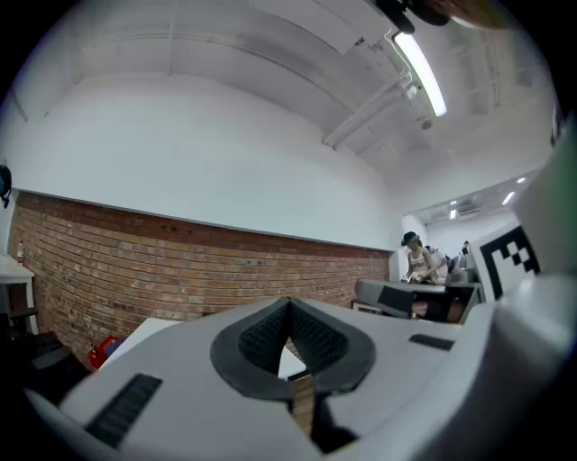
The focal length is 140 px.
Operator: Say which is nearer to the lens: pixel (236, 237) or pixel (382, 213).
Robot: Pixel (236, 237).
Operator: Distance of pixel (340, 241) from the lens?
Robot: 1.39 metres.
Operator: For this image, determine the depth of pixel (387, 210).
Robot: 2.35 metres.
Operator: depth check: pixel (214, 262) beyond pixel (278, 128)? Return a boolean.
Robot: False
